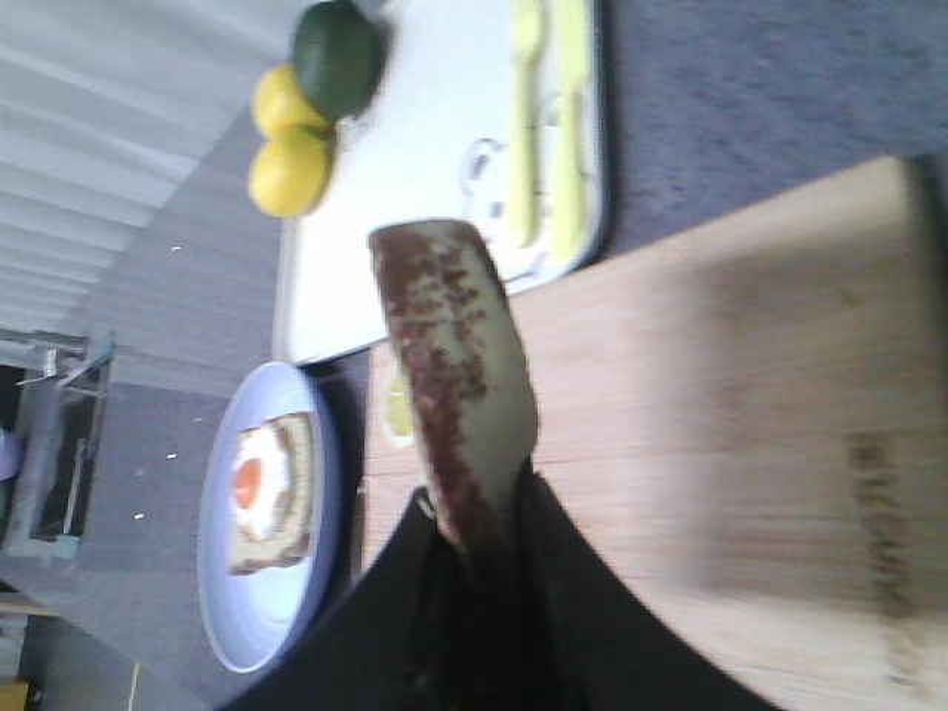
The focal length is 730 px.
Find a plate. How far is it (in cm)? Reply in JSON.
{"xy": [255, 613], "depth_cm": 56.8}
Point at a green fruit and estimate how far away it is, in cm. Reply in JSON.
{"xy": [336, 55], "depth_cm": 53.4}
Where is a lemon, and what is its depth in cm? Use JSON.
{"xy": [291, 166], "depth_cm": 59.2}
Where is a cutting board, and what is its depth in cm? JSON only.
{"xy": [738, 376], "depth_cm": 25.5}
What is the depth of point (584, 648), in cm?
6.9
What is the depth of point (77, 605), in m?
1.034
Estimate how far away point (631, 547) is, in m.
0.278
